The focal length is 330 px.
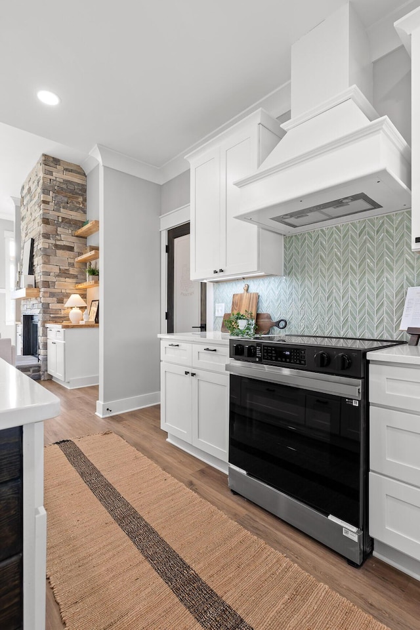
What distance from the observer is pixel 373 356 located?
1.45 m

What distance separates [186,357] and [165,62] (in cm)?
212

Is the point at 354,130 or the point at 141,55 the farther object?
the point at 141,55

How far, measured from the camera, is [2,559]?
0.67m

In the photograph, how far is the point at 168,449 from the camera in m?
2.71

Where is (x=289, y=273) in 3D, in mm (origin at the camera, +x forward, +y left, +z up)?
(2506, -607, 317)

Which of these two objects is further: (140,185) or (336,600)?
(140,185)

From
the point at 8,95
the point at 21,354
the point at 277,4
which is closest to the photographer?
the point at 277,4

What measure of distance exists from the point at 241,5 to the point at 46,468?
320 centimetres

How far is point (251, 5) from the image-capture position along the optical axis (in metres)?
1.86

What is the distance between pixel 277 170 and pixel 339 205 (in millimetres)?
413

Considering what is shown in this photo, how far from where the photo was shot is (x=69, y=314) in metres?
5.38

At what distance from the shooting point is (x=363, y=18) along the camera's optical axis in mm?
1917

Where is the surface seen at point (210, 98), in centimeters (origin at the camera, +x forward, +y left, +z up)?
(266, 0, 175)

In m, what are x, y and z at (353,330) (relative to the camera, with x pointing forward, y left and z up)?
(2.12, -0.92, -0.10)

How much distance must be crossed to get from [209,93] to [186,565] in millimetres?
3080

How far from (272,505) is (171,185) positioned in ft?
11.2

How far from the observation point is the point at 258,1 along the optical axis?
1.83m

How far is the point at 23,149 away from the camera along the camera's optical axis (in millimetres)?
5109

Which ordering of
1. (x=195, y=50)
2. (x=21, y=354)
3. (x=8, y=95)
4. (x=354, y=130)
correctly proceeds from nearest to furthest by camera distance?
(x=354, y=130) < (x=195, y=50) < (x=8, y=95) < (x=21, y=354)

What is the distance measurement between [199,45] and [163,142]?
1.28 m

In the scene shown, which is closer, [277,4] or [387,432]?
[387,432]

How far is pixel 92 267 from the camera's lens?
220 inches
